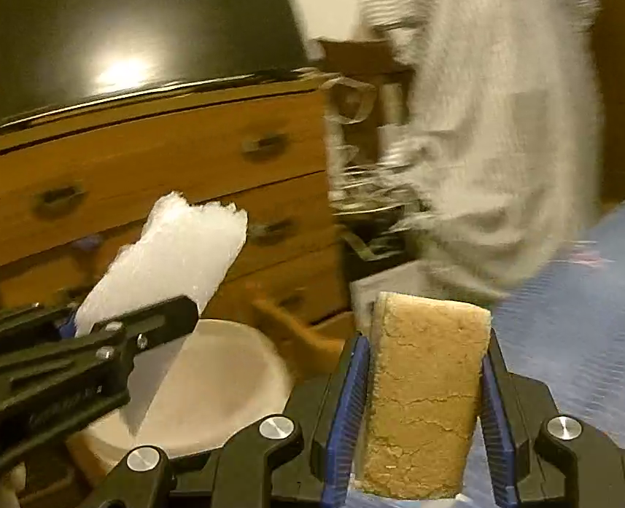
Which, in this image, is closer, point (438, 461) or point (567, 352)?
point (438, 461)

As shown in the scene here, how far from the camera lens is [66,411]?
0.389ft

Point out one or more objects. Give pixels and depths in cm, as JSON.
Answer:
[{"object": "bucket", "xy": [216, 394], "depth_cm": 57.8}, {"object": "tan sponge block", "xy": [425, 394], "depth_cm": 10.4}]

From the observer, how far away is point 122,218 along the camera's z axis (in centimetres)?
76.9

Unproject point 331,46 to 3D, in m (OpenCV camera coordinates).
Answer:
(0.035, -0.640, 1.295)

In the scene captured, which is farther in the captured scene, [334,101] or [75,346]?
[334,101]

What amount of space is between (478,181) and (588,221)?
0.885 m

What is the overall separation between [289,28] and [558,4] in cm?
143.3

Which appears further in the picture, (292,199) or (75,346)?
(292,199)

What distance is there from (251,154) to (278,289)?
309mm

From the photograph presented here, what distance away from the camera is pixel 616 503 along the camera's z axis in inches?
1.98

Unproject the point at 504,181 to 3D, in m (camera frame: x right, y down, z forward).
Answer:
(0.588, -0.227, 1.288)

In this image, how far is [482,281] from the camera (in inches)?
49.49

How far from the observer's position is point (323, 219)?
103.2 cm

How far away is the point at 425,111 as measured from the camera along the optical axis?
1.301 meters

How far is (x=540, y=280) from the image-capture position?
611mm

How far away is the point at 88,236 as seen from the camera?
738mm

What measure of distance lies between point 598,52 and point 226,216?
266.0 cm
